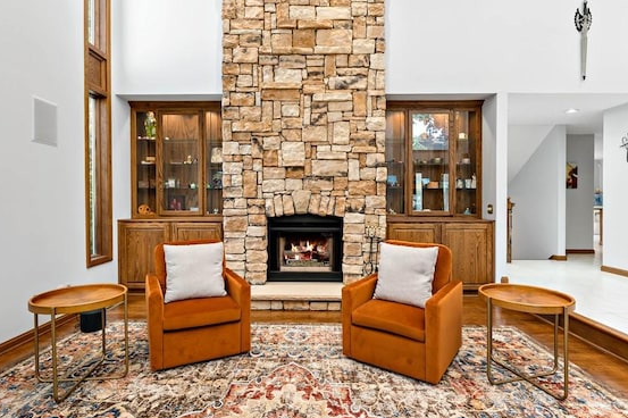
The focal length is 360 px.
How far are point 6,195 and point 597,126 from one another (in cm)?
888

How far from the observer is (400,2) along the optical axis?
182 inches

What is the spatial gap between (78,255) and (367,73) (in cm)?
397

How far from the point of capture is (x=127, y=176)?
5.01 m

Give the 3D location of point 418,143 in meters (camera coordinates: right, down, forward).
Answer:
(1.49, -0.94, 5.27)

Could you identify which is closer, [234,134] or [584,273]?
[234,134]

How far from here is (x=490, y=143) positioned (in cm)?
496

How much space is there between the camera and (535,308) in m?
2.31

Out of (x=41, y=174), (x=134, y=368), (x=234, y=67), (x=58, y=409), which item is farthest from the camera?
(x=234, y=67)

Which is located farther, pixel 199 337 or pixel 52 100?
pixel 52 100

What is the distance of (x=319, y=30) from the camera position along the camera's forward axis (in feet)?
14.9

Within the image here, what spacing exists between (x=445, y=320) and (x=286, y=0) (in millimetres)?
4077

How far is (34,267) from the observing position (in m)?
3.25

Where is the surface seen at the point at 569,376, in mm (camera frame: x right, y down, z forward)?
(1807, 1186, 2663)

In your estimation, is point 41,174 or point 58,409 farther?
point 41,174

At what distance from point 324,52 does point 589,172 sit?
22.0 ft

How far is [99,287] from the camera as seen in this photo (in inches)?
104

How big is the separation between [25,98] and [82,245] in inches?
64.1

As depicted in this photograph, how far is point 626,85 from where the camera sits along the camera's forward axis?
4.77 m

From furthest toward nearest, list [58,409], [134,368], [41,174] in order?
[41,174] → [134,368] → [58,409]

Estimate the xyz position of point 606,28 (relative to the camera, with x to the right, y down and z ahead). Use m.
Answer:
(3.69, -2.28, 4.70)

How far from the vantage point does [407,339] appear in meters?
2.53

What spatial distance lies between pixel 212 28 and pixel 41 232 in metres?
3.11
